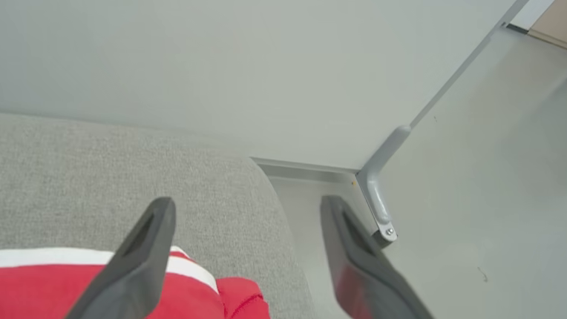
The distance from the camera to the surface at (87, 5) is twenty inches.
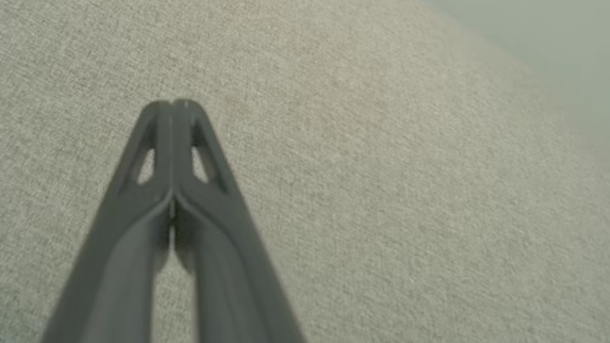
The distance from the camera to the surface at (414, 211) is eleven inches.
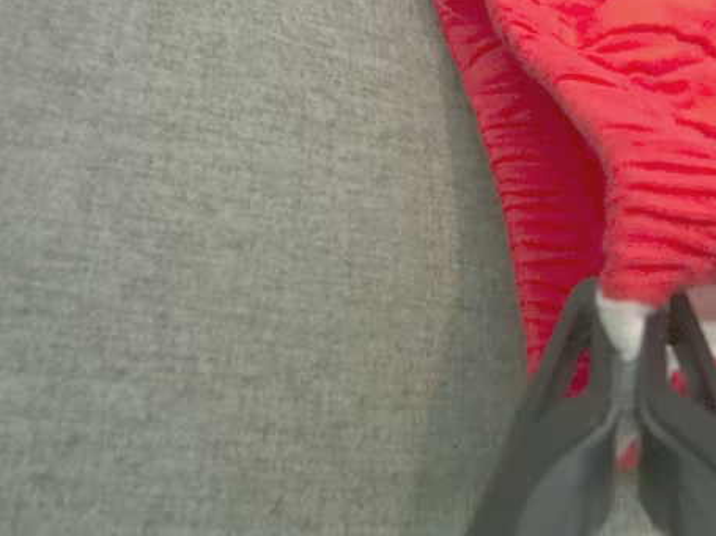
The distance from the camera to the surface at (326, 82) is six inches.
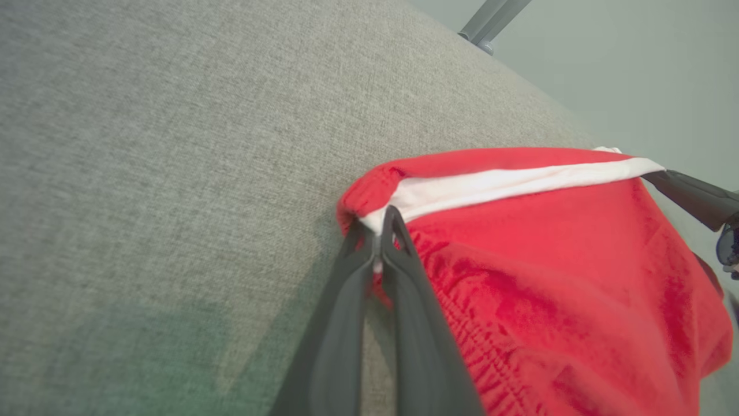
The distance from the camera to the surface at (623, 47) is twenty inches.
